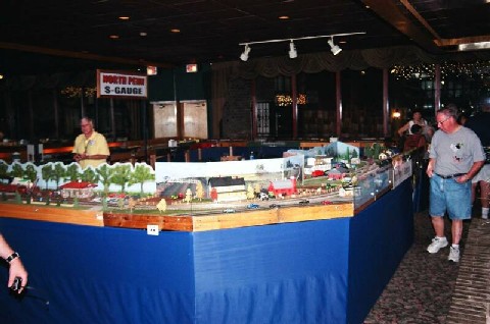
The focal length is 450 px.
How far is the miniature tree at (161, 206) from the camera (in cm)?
321.7
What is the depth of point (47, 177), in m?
4.047
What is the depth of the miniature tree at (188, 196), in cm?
353.4
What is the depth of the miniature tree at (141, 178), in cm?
377.0
